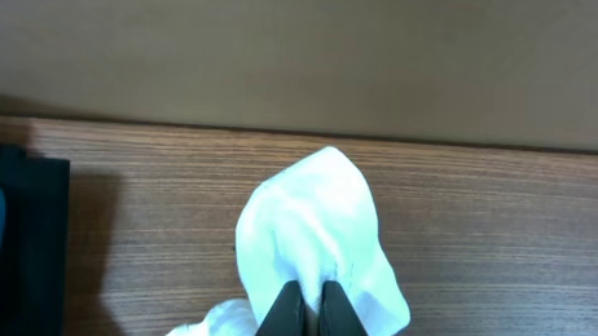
Question: From where this photo was taken, how far away is the spot at pixel (71, 166) in mm? Number only.
Answer: 261

Question: Give me the range from the camera to the spot at pixel (183, 290). Report lengths in mm. Number only.
Answer: 248

Question: Looking at this photo, what's the depth of the spot at pixel (30, 281) in mm? Number only.
Answer: 206

